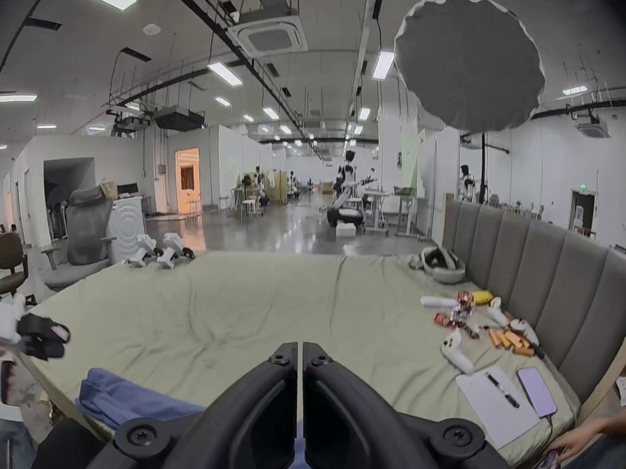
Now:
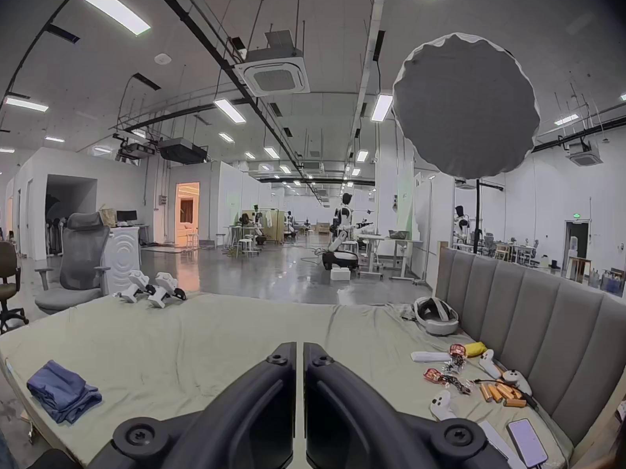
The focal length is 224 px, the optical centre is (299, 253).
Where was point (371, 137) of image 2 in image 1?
[373, 95]
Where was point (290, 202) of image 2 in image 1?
[292, 163]
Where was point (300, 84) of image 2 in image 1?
[297, 43]
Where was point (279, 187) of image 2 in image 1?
[280, 148]
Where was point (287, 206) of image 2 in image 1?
[289, 166]
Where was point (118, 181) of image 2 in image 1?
[115, 157]
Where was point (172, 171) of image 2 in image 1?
[170, 139]
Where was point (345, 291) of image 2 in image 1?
[351, 247]
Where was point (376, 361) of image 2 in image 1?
[386, 305]
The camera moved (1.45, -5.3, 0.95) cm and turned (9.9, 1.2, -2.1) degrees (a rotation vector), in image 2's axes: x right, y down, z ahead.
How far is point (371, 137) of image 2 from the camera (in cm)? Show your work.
Match in image 1: (373, 95)
Lens distortion: too large to triangulate
Depth by eye: about 656.1 cm
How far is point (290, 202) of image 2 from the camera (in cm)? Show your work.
Match in image 1: (292, 163)
Lens distortion: small
With the camera's turn undone = (292, 163) rotated by (-9.9, -1.2, 2.1) degrees = (290, 205)
Disparity in y = 205 - 202 = 3 px, too small to triangulate
Depth by eye: about 761.7 cm
